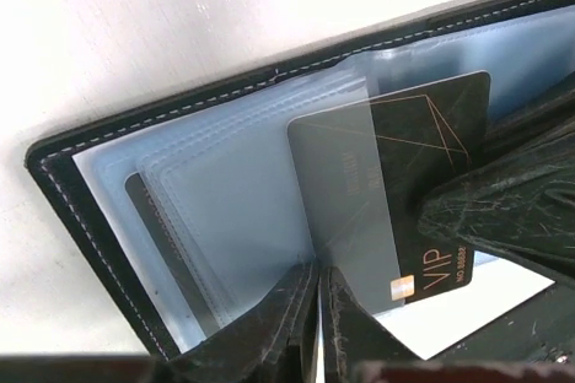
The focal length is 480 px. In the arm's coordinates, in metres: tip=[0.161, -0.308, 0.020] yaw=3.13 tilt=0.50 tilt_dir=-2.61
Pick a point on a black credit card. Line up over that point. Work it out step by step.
Black credit card: pixel (425, 128)
Spot straight below the gripper: (303, 248)
Offset right in the picture ≈ 0.034 m
Offset up in the picture ≈ 0.042 m
Picture right, in the arm's axes = (cos(yaw), sin(yaw)) = (cos(3.13), sin(3.13)) = (-1.000, 0.012)
Picture up, in the arm's axes = (-sin(yaw), cos(yaw)) = (-0.012, -1.000)
Move = offset right × picture right + offset up × picture up = 0.034 × (-1.000, 0.012) + 0.042 × (-0.012, -1.000) = (-0.035, -0.042) m
New position = tip + move = (0.161, -0.308) + (-0.035, -0.042) = (0.126, -0.350) m
Distance to move = √((-0.035)² + (-0.042)²) = 0.055 m
Lined up before moving (within 0.02 m)? 0.055 ≥ 0.02, so no
